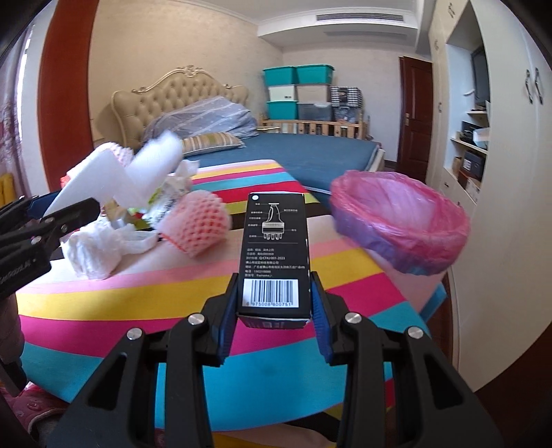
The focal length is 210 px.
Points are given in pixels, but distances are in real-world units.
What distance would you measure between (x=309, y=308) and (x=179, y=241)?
17.0 centimetres

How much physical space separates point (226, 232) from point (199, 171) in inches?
14.61

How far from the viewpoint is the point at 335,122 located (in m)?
2.900

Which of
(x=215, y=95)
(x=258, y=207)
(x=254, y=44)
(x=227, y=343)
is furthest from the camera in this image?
(x=254, y=44)

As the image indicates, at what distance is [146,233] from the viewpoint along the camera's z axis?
241mm

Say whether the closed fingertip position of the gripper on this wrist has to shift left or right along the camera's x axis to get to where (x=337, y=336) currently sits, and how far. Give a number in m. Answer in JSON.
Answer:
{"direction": "right", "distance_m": 0.022}

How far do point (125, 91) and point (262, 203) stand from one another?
2318 mm

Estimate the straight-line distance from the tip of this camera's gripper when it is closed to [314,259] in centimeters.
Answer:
10.1

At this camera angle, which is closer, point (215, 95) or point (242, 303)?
point (242, 303)

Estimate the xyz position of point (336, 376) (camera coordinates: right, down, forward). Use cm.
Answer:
(4.1, 10.2, 11.3)

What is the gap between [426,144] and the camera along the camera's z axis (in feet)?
9.018

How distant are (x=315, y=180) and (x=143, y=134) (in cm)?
175.4

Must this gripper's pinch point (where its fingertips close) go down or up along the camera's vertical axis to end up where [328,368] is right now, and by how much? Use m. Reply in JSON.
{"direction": "down", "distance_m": 0.062}

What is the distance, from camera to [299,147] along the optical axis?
1459 millimetres

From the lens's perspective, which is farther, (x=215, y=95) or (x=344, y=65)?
(x=344, y=65)

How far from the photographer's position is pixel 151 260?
8.88 inches

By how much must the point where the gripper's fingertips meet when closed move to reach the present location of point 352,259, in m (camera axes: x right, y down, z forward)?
(0.083, 0.000, 0.090)

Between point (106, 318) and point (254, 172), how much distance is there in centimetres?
43.1

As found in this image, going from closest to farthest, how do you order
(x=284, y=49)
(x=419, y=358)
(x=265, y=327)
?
(x=419, y=358) → (x=265, y=327) → (x=284, y=49)

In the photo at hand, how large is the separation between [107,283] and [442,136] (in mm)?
2514

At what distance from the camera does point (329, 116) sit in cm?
291.2

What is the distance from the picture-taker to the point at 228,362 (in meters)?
0.126

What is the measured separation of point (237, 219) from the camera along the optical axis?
306 millimetres

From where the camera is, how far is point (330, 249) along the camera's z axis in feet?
0.772

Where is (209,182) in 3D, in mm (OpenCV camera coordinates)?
(-148, -97, 455)

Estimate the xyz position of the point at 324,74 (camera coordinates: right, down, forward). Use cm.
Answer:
(75.4, -233.6, 259.5)

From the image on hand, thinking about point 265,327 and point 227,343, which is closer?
point 227,343
